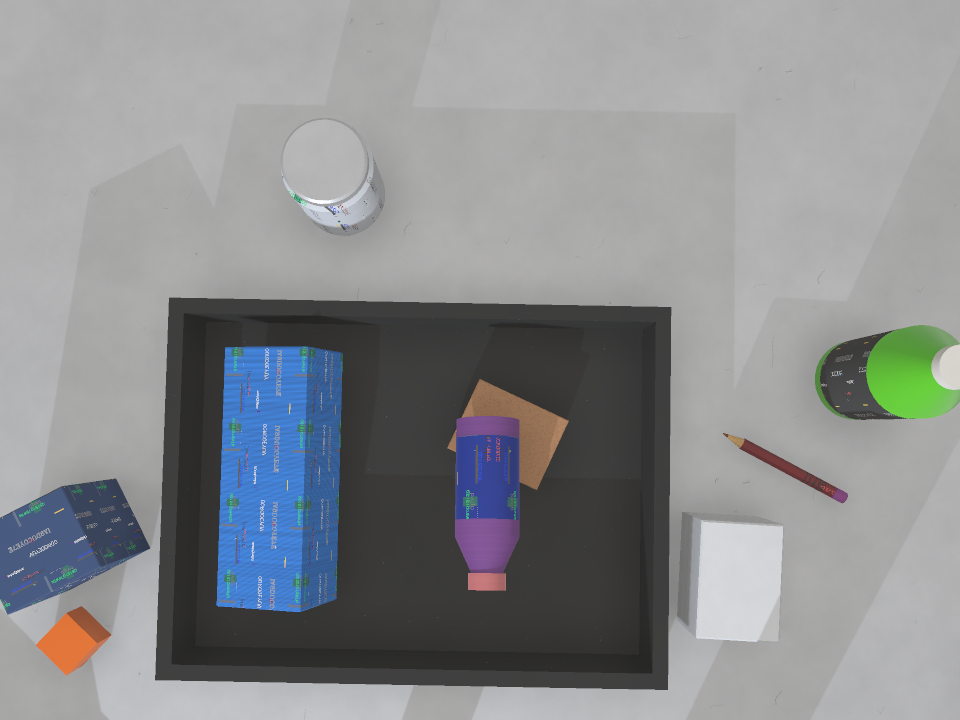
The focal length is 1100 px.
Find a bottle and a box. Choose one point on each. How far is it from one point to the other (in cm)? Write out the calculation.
Bottle: at (487, 496), depth ≈ 85.1 cm
Box: at (279, 478), depth ≈ 85.9 cm
Difference across the image ≈ 16.3 cm
Depth difference = 85.9 - 85.1 = 0.8 cm
Distance = √(difference across the image² + depth difference²) = √(16.3² + 0.8²) = 16.3 cm
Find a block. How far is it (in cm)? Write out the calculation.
Position in the image: (730, 577)
Edge pixels: (727, 639), (733, 515)
Size in the image = √((733 - 727)² + (639 - 515)²) = 124 px
Physical size ≈ 9.5 cm
Distance from the camera = focal length · physical size / size in the image = 1100 · 9.5 / 124 = 84.3 cm
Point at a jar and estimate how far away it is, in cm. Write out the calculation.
Position in the image: (333, 176)
Edge pixels: (293, 197), (373, 157)
Size in the image = √((373 - 293)² + (197 - 157)²) = 89 px
Physical size ≈ 6.7 cm
Distance from the camera = focal length · physical size / size in the image = 1100 · 6.7 / 89 = 82.8 cm
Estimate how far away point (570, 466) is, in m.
0.938
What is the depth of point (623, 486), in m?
0.937
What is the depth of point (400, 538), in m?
0.934
